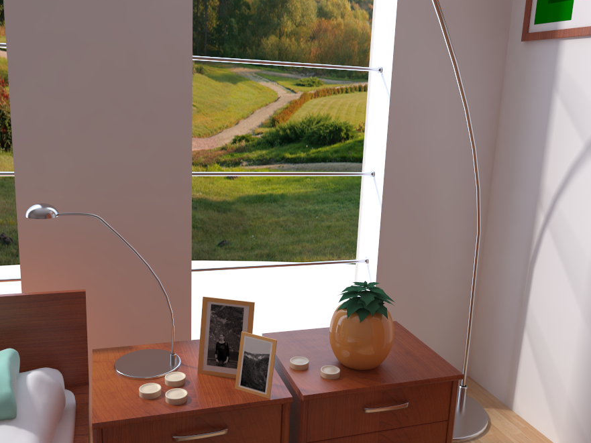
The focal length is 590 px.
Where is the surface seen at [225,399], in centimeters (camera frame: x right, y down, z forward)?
(-16, 41, 136)

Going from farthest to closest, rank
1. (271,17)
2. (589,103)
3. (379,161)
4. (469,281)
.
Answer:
(271,17)
(469,281)
(379,161)
(589,103)

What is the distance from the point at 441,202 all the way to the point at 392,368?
87 centimetres

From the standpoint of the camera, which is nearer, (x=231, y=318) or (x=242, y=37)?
(x=231, y=318)

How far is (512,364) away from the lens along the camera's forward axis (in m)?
2.19

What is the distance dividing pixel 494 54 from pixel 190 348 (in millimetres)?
1493

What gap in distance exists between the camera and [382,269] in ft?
7.24

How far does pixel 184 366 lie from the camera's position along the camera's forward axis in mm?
1512

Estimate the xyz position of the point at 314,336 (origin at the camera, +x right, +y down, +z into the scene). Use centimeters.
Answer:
(5, 34, 173)

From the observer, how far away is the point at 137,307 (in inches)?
76.8

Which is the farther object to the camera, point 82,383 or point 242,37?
point 242,37

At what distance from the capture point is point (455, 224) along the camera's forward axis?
7.44 ft

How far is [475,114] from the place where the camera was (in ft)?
7.17

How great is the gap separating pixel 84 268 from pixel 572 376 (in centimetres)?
160

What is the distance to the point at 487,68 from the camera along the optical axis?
2.16 m

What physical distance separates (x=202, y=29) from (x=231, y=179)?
96 cm

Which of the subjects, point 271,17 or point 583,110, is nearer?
point 583,110

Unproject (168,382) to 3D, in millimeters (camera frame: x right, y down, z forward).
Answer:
(-301, 380, 1411)

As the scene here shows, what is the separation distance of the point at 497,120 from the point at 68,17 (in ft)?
4.95

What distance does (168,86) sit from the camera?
183cm

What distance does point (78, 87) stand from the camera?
1754 mm

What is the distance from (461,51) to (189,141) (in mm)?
1020

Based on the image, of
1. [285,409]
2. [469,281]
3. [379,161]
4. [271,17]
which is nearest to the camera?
[285,409]
